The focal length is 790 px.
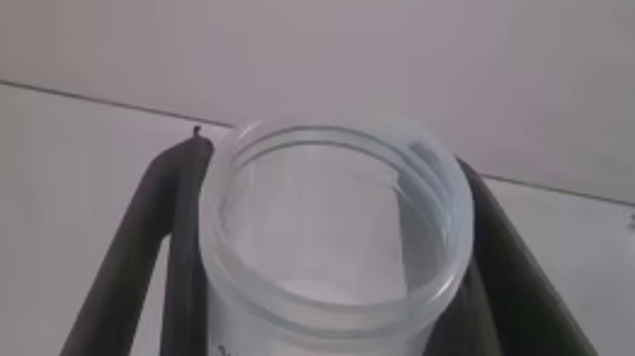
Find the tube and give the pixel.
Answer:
(316, 330)

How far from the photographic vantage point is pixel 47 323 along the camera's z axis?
98.3 centimetres

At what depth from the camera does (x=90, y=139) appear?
1.071 metres

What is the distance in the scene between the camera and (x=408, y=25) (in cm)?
126.1

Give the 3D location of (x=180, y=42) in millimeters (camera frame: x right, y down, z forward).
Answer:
(-201, -196, 1137)

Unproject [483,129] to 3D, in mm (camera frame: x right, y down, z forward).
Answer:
(263, -77, 1302)

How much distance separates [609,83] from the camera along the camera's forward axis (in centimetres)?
136.6

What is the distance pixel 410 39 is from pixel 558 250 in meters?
0.423

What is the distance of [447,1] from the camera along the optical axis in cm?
128.1

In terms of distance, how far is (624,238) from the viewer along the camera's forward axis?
53.70 inches

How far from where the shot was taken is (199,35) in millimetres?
1146

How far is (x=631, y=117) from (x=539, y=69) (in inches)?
7.44

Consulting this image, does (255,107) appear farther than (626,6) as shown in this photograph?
No

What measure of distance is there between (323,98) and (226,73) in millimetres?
156

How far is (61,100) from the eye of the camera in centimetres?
107.4

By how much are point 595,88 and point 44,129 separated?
88.9 centimetres
